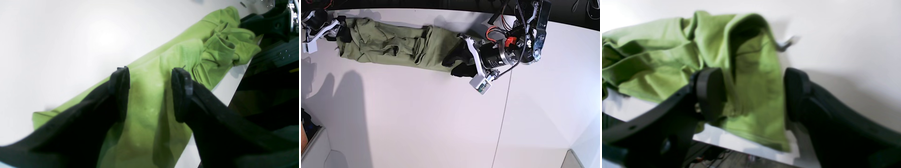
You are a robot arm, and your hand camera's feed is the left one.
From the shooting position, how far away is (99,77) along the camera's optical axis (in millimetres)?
149

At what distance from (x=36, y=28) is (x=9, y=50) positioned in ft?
0.114

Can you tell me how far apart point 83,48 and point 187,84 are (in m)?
0.134

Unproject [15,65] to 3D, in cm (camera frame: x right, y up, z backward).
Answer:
(-13.5, 2.0, -12.3)

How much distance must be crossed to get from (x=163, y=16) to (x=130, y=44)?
0.275 feet

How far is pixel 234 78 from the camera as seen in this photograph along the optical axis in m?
0.237

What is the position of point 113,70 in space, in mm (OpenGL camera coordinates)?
(-48, 18, -157)

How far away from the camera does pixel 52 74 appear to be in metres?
0.133

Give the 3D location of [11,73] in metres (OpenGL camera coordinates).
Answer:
(-0.137, 0.012, -0.120)

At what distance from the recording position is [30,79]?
12.5cm

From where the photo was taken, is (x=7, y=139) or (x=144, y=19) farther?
(x=144, y=19)

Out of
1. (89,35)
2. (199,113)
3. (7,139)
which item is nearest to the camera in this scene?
(199,113)

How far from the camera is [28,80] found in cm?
12.4

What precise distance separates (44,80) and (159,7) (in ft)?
0.636

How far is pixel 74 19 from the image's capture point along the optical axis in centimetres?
15.5

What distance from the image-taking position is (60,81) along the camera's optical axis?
13.4cm

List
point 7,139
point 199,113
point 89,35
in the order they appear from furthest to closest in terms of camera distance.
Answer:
point 89,35 > point 7,139 > point 199,113

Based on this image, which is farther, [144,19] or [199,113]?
[144,19]

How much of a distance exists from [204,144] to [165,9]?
8.59 inches

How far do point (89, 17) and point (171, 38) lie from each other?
122 mm

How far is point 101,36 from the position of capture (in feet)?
0.533

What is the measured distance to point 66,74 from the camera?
0.452 feet
